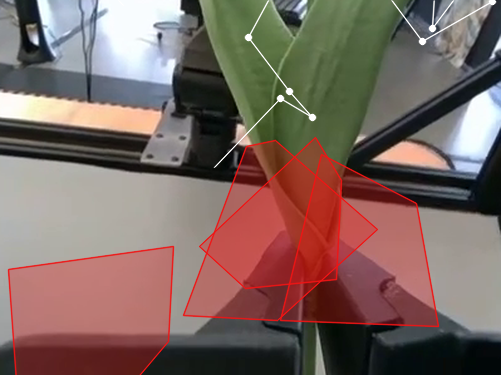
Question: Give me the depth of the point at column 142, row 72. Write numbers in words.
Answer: ten feet

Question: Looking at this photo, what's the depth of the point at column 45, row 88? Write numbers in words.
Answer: eight feet

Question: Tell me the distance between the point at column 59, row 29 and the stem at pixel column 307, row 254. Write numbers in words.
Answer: thirteen feet

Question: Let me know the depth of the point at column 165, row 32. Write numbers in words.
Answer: twelve feet

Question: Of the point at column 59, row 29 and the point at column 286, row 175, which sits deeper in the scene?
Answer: the point at column 59, row 29

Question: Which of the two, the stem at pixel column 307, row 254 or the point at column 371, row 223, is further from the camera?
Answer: the point at column 371, row 223

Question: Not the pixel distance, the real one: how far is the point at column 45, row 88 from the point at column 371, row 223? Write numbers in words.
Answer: nine feet

